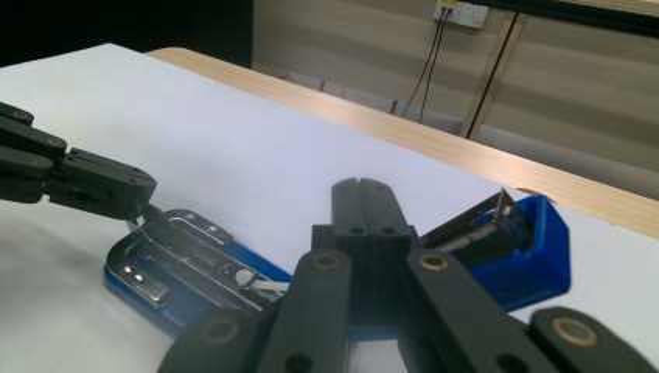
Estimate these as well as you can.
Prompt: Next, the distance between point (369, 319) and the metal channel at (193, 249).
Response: Around 0.120 metres.

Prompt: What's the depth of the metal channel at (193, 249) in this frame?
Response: Around 0.171 metres.

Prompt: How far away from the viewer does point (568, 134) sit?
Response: Around 1.242 metres.

